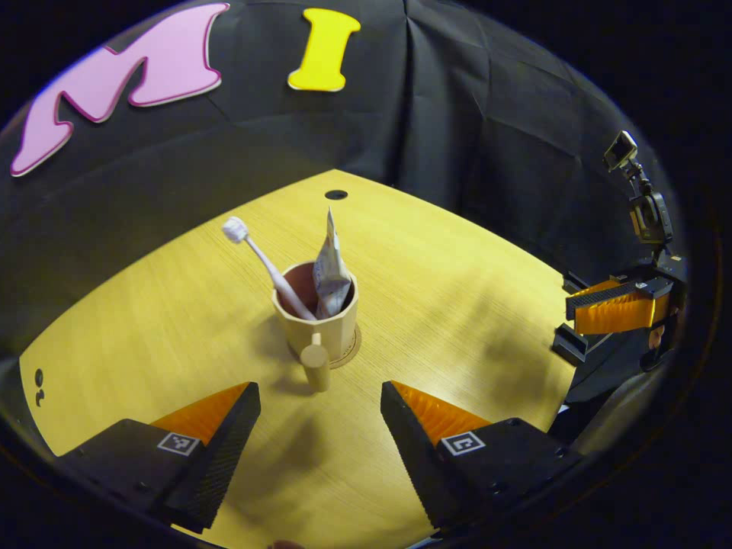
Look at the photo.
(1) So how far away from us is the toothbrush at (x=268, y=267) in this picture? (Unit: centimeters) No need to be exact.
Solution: about 18 cm
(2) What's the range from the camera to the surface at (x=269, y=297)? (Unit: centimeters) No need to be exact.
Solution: about 32 cm
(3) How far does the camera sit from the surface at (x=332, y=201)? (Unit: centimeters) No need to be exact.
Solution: about 51 cm
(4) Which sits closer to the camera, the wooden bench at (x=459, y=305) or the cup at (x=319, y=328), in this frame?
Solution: the cup
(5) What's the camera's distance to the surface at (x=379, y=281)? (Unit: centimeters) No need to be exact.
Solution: about 35 cm
